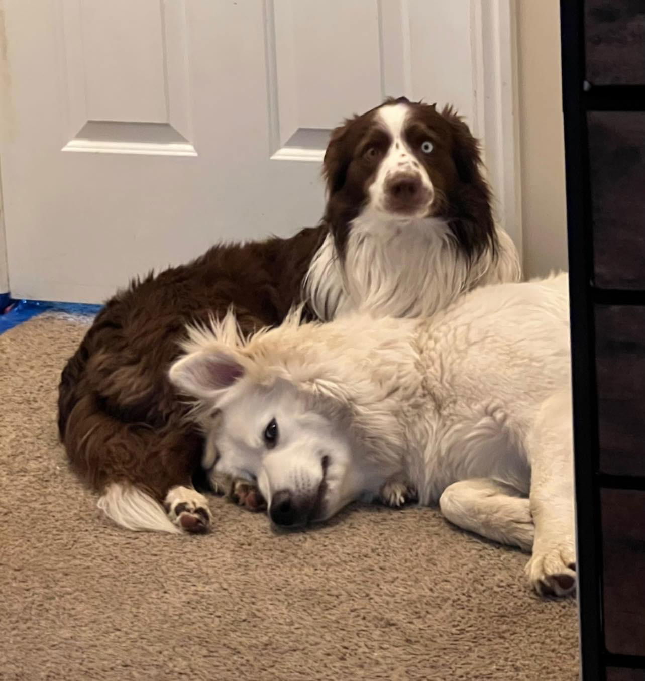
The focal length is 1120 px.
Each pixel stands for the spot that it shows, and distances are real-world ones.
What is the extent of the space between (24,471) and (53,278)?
932 mm

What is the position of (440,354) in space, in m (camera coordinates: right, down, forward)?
(0.22, 0.03, 2.04)

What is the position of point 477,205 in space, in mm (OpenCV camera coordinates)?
(303, -264, 2180)

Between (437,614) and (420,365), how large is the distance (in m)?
0.56

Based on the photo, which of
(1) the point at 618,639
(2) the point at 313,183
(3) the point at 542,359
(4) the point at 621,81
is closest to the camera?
(4) the point at 621,81

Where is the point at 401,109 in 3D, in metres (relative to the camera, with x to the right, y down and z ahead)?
(0.15, -0.44, 2.13)

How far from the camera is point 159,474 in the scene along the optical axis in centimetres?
203

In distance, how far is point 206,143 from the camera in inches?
109

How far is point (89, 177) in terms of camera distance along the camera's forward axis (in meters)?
2.90

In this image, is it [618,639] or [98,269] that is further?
[98,269]

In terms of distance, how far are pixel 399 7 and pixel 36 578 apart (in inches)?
58.6

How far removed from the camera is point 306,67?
2643 millimetres

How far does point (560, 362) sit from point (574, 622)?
52 cm

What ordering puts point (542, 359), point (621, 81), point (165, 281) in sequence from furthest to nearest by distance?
point (165, 281) → point (542, 359) → point (621, 81)

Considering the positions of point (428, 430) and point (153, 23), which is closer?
point (428, 430)

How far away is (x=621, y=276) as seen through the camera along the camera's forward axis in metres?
0.98

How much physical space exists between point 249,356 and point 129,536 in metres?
0.38

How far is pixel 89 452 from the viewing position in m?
2.08

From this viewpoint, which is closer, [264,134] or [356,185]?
[356,185]

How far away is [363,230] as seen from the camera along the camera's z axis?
2.20 metres

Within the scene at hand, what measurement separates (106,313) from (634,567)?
1465 mm

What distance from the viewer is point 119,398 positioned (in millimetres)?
2121

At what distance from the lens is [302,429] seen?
200 cm
